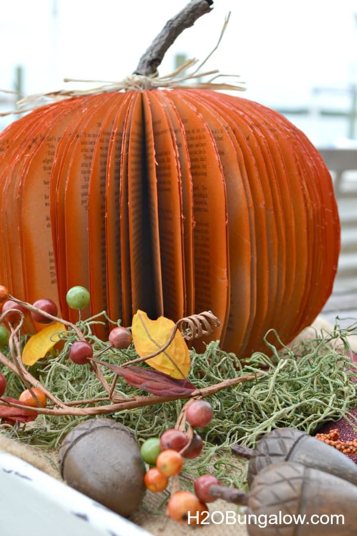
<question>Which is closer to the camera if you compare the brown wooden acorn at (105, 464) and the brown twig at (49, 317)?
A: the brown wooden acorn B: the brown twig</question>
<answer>A</answer>
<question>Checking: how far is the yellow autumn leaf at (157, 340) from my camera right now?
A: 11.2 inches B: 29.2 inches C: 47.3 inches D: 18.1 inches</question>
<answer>D</answer>
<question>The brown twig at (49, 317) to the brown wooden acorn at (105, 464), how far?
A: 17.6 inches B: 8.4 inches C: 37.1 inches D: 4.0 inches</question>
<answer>D</answer>
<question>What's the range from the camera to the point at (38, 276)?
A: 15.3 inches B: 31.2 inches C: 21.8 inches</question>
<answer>C</answer>
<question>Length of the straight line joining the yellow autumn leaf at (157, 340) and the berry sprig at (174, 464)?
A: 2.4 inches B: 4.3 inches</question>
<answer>B</answer>
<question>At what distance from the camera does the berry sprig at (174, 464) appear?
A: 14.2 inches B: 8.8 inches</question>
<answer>A</answer>
